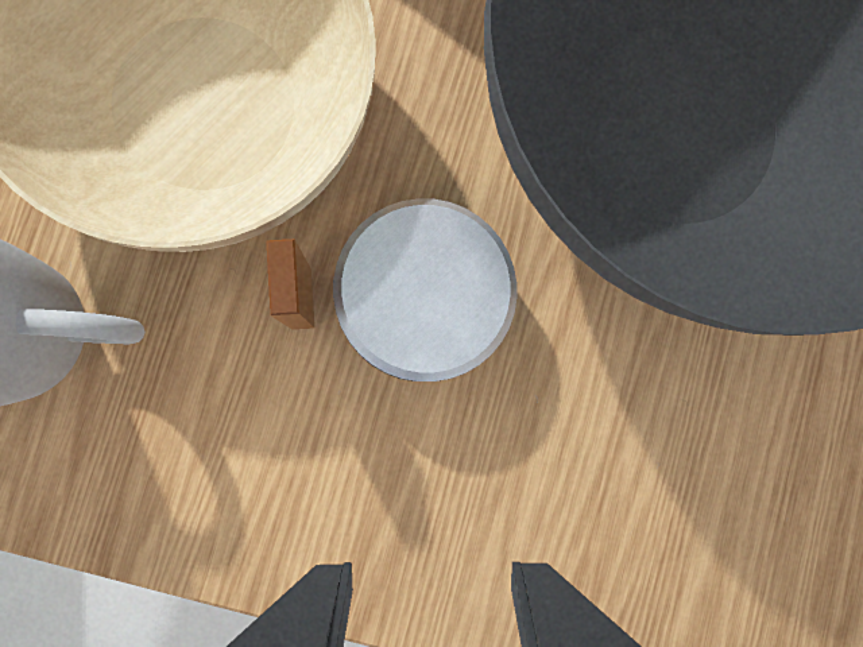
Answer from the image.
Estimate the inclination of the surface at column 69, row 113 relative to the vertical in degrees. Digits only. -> 49
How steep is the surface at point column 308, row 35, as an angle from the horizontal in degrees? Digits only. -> 41
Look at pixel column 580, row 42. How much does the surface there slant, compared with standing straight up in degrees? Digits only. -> 55
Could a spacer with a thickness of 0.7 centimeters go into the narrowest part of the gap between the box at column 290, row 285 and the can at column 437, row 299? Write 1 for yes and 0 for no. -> 1
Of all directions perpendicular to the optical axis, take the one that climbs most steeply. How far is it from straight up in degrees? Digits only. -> 83
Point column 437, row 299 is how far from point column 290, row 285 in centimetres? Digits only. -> 7.2
